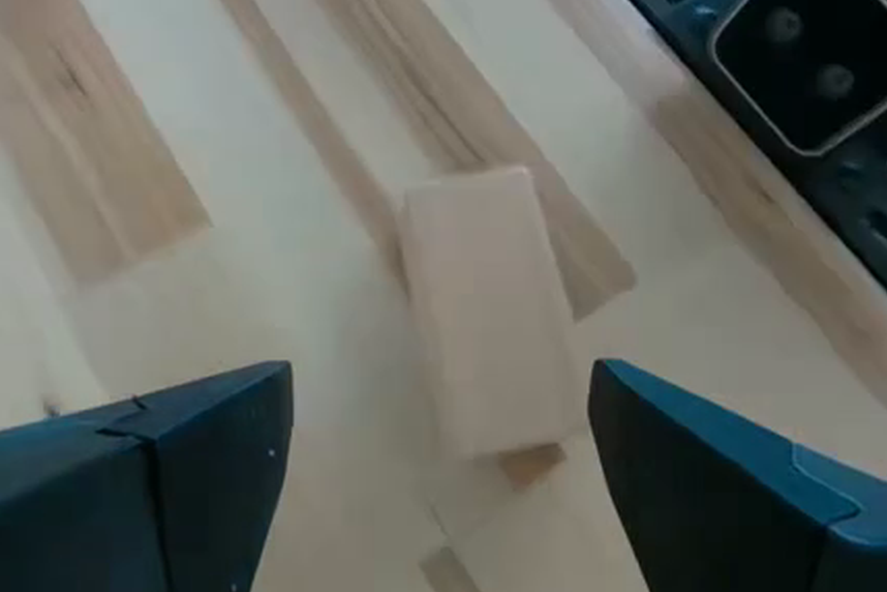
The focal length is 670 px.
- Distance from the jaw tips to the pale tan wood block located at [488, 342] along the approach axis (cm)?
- Approx. 3.2 centimeters.
